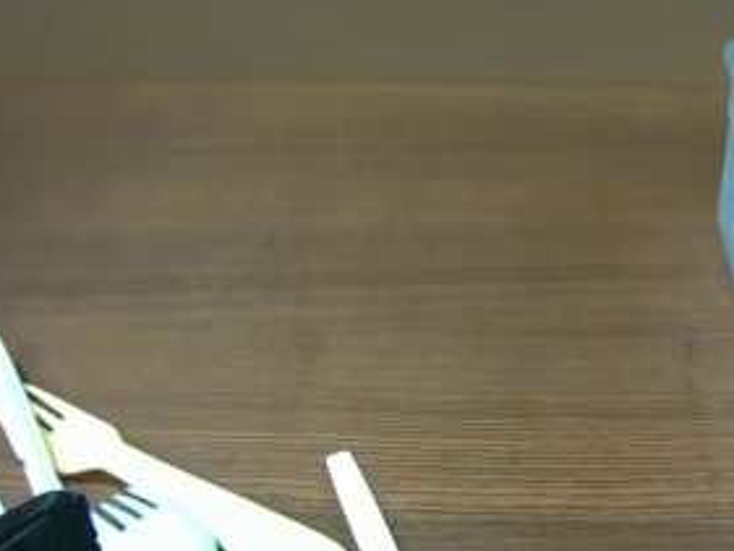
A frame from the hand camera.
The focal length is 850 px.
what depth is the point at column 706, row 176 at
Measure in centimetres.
48.3
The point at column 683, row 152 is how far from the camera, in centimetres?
50.9
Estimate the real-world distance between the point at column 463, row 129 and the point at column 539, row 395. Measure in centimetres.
24.9
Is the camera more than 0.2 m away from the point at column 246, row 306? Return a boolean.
True
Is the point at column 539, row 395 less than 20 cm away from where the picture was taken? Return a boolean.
False
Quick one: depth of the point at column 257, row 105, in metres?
0.598
